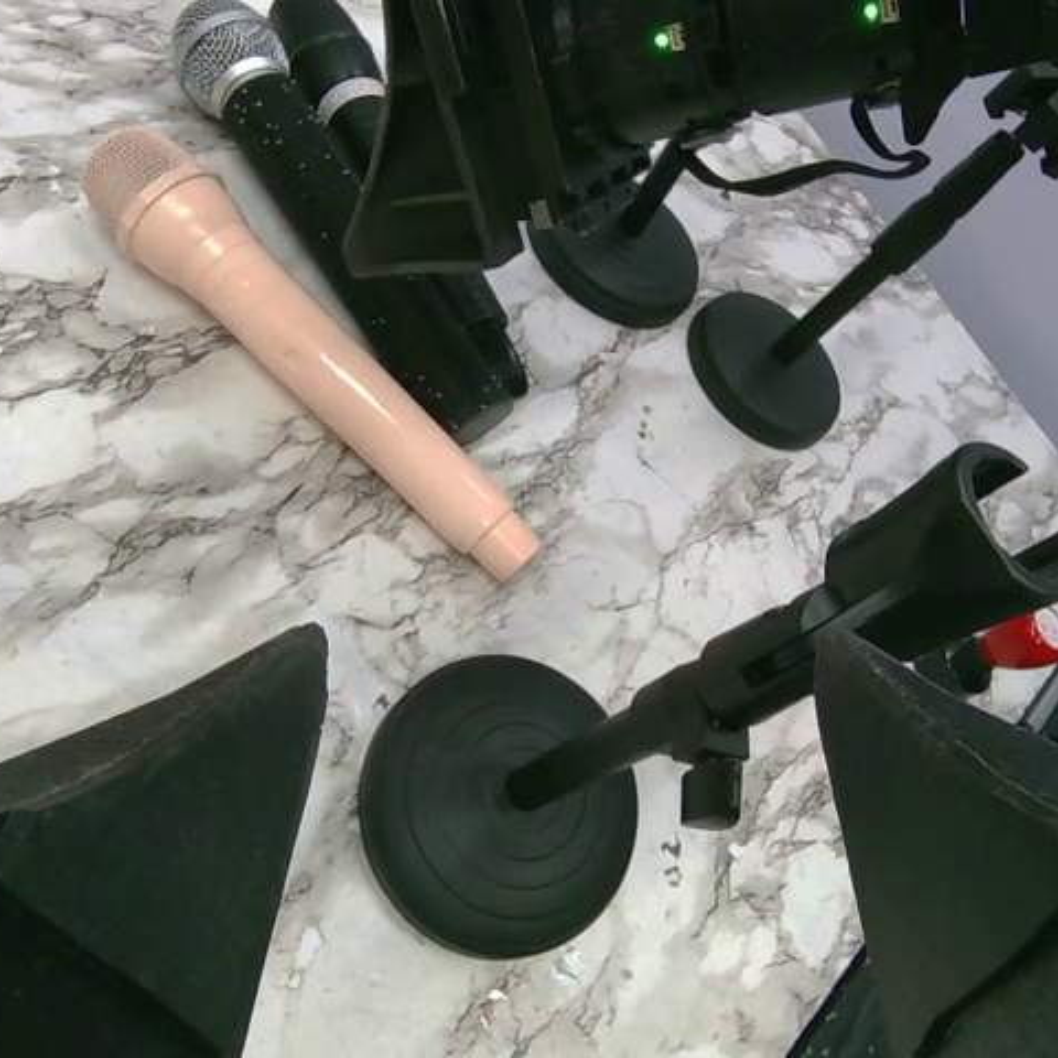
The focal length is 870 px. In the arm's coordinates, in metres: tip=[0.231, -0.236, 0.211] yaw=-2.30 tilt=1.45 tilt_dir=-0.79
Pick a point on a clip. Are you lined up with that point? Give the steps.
Clip: pixel (955, 552)
Where the gripper would land if lowered straight down: (308, 861)
Gap right in the picture: about 0.080 m
Gap up in the picture: about 0.033 m
Picture right, in the arm's axes = (cos(yaw), sin(yaw)) = (cos(-2.30), sin(-2.30)) = (-0.666, -0.746)
Picture up, in the arm's axes = (-sin(yaw), cos(yaw)) = (0.746, -0.666)
Move = gap right * picture right + gap up * picture up = 0.080 * (-0.666, -0.746) + 0.033 * (0.746, -0.666) = (-0.029, -0.082) m
Target = tip + move = (0.231, -0.236) + (-0.029, -0.082) = (0.202, -0.318) m
Length of the move = sqrt((-0.029)^2 + (-0.082)^2) = 0.087 m
Lined up (within 0.02 m)? 0.087 >= 0.02, so no
